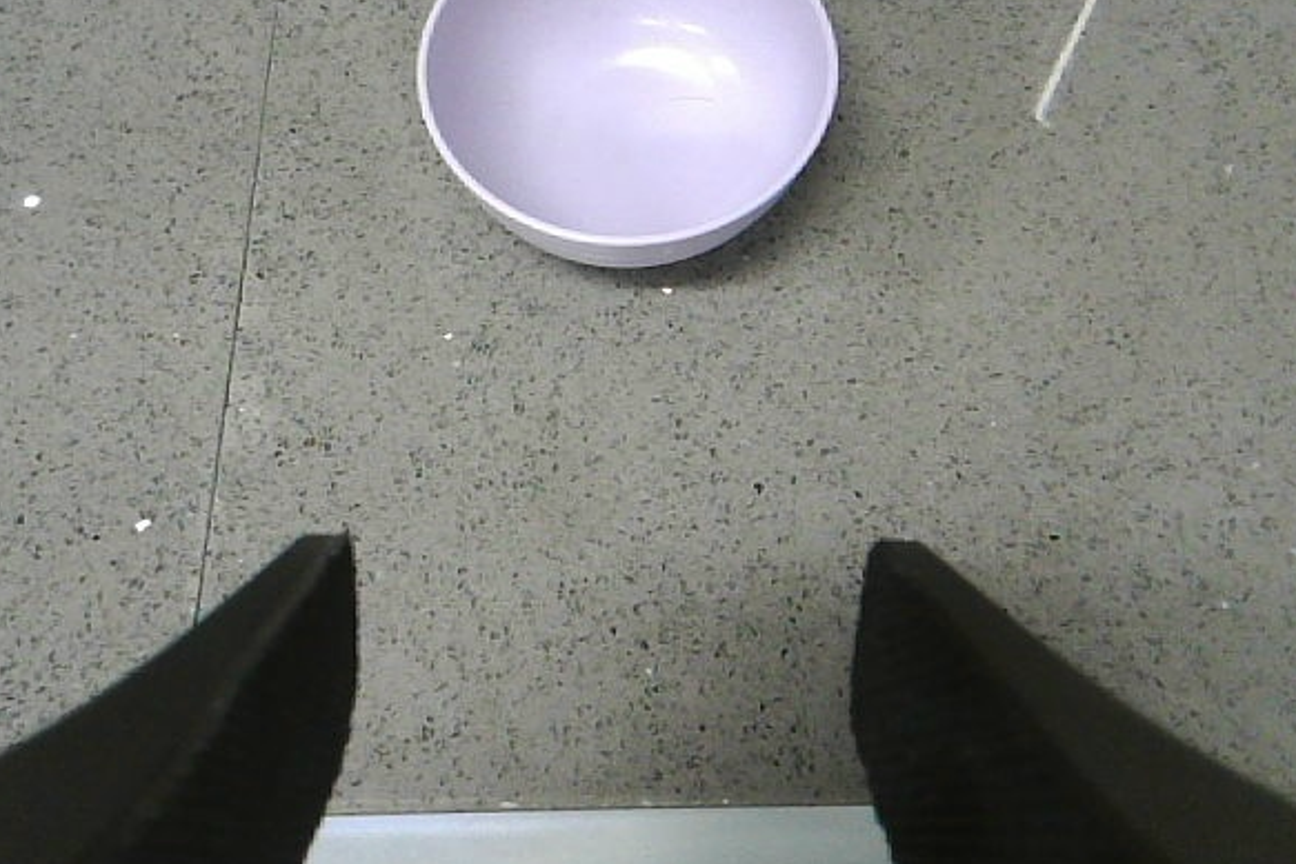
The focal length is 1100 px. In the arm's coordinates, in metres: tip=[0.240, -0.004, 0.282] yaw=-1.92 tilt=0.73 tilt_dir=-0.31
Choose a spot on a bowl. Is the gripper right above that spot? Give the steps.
Bowl: at (627, 61)
Going straight down, the gripper lands at: (627, 705)
Offset right in the picture ≈ -0.001 m
Offset up in the picture ≈ 0.221 m
Picture right, in the arm's axes = (cos(yaw), sin(yaw)) = (cos(-1.92), sin(-1.92)) = (-0.342, -0.940)
Picture up, in the arm's axes = (-sin(yaw), cos(yaw)) = (0.940, -0.342)
Move = offset right · picture right + offset up · picture up = -0.001 · (-0.342, -0.940) + 0.221 · (0.940, -0.342) = (0.208, -0.075) m
New position = tip + move = (0.240, -0.004) + (0.208, -0.075) = (0.448, -0.079) m
Distance to move = √(0.208² + (-0.075)²) = 0.221 m
Lined up (within 0.02 m)? 0.221 ≥ 0.02, so no
